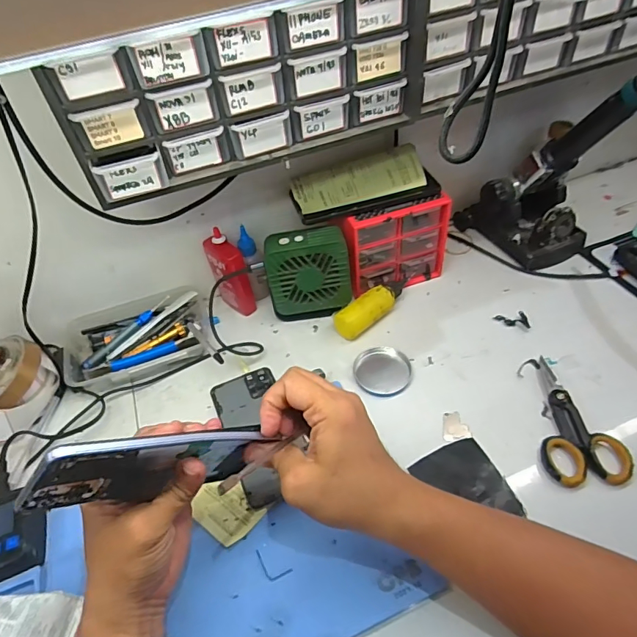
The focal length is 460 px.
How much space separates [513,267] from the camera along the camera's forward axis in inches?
24.45

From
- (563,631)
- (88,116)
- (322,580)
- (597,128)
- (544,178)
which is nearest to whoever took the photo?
(563,631)

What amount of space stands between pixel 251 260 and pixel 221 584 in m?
0.353

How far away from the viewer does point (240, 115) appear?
1.220 ft

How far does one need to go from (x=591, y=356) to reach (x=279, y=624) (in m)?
0.419

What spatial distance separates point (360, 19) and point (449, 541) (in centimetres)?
39.2

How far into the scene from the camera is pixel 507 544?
0.310 m

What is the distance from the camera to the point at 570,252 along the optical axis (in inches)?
24.76

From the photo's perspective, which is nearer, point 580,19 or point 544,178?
point 580,19

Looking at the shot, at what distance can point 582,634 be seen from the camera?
286 mm

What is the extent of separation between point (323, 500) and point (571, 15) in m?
0.483

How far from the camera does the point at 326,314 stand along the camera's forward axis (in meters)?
0.577

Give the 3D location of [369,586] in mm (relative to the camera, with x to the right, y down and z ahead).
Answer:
(41, 217, 370)

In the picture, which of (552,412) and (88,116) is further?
(552,412)

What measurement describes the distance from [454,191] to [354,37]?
39.6 cm

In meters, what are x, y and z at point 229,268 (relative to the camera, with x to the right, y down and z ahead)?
(-0.108, -0.061, 0.555)

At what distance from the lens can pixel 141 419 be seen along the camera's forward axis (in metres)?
0.506

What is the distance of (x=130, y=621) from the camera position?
299mm

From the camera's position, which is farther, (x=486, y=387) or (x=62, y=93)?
(x=486, y=387)

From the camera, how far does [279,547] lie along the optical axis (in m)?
0.394

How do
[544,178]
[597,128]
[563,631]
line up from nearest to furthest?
[563,631], [597,128], [544,178]

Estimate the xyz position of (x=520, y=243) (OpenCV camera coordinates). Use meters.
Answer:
(0.282, -0.105, 0.639)

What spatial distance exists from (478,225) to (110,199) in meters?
0.500
